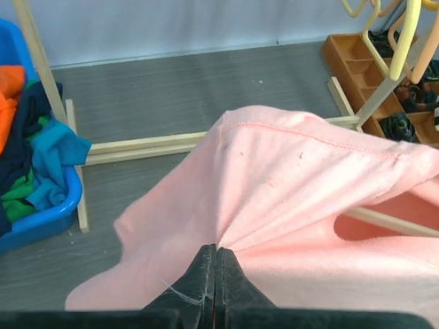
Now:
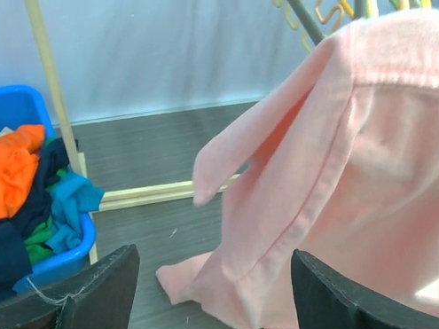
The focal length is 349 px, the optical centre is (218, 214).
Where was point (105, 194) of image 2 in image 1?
[95, 146]
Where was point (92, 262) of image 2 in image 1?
[81, 220]
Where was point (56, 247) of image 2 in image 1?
[38, 204]
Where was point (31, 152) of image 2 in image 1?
[8, 96]
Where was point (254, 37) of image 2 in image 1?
out of view
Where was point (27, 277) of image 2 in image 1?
[7, 235]
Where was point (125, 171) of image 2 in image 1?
[118, 121]
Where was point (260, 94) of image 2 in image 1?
[268, 39]
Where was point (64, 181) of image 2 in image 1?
[45, 130]
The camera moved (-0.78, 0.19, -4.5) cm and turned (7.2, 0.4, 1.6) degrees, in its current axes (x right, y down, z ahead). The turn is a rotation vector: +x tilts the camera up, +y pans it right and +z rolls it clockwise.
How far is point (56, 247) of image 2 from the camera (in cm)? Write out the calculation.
Match in image 1: (38, 204)
Lens distortion: small
With the camera's turn undone = (38, 204) rotated by (-7.2, -0.4, -1.6) degrees = (34, 253)
Parallax in x = 34 - 56 = -22 px
Pixels from centre = 34 - 218 = -184 px
Depth = (focal length * move right - pixels from centre * move ahead) / parallax = (349 * (-0.78) - (-184) * (-4.5)) / (-22) = (-272.22 - 828) / (-22) = -1100.22 / (-22) = 50.0 cm
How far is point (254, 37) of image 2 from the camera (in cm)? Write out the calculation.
Match in image 1: out of view, so can't triangulate
Depth: about 80.4 cm
